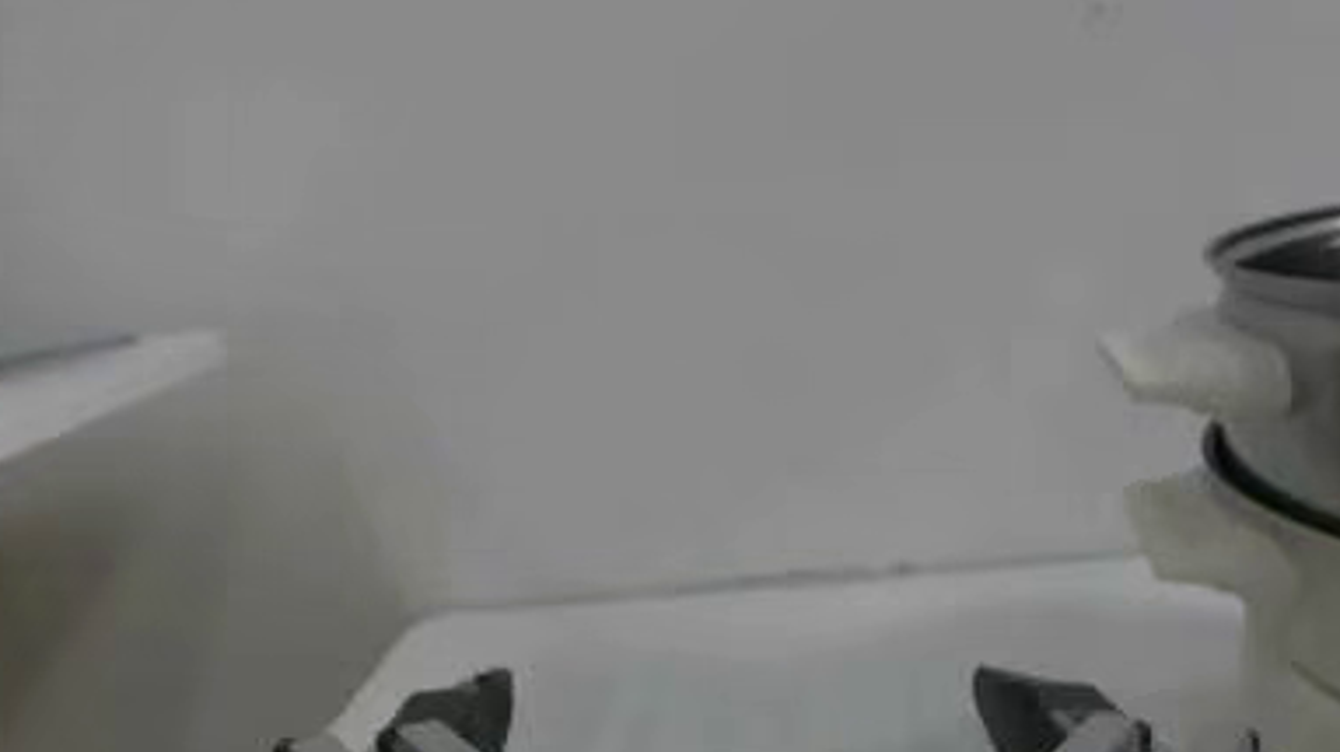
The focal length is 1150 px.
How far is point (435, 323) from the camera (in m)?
0.73
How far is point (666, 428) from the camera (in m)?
0.73
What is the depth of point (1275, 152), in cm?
64.7
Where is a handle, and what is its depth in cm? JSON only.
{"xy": [1191, 362], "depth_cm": 36.3}
